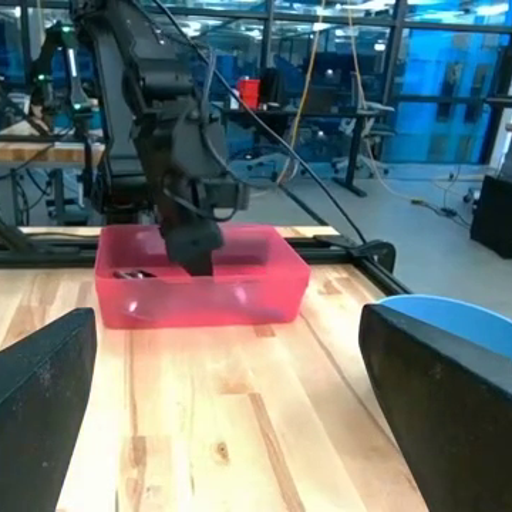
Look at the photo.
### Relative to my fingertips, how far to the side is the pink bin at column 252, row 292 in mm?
54 mm right

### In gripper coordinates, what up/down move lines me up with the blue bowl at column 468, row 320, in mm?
171 mm down

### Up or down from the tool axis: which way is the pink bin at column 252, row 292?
down

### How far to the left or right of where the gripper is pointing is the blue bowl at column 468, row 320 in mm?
263 mm right

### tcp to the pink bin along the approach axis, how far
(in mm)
393 mm

